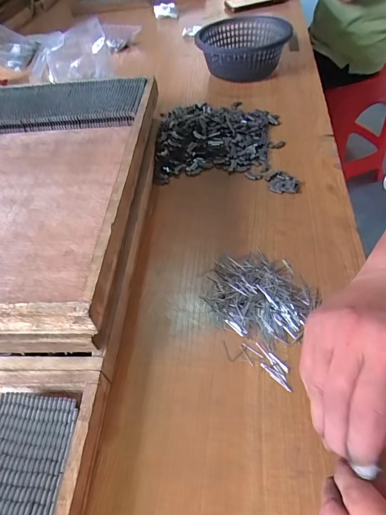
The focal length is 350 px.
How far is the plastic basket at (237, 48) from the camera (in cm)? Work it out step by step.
Endpoints: (194, 38), (291, 38)
Physical span ≈ 18.0 cm
Span in the image = 291 − 194 = 97 px
Depth = focal length × physical span / span in the image = 350 × 18.0 / 97 = 64.9 cm
